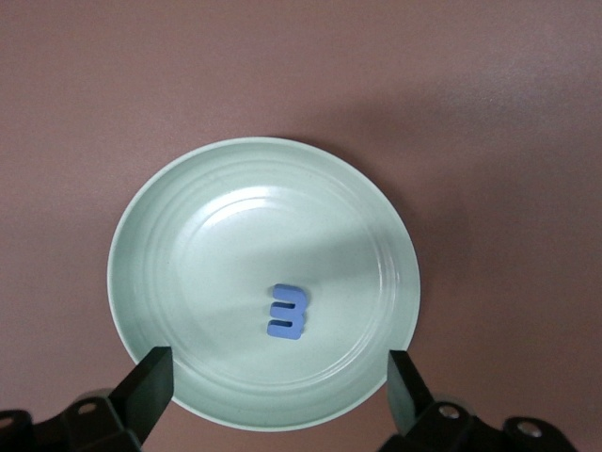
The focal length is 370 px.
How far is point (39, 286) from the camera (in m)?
0.266
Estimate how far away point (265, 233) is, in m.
0.246
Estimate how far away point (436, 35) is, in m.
0.219
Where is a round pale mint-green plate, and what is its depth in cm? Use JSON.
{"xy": [169, 236], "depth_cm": 24.7}
